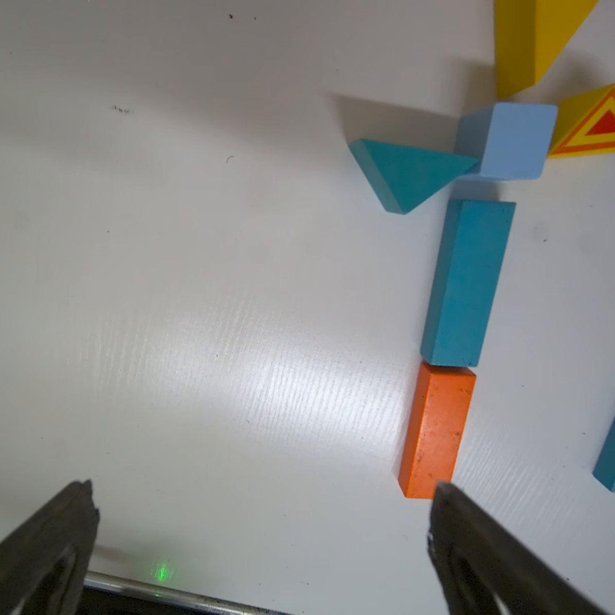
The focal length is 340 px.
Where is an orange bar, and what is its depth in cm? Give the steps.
Location: (446, 385)
Edges: (421, 498), (449, 367)
Apparent size = √((449 − 421)² + (498 − 367)²) = 134 px
Real size ≈ 9.0 cm
Depth = focal length × real size ÷ apparent size = 340 × 9.0 ÷ 134 = 22.8 cm
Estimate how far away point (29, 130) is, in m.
0.188
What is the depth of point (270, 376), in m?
0.227
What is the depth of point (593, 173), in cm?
19.0
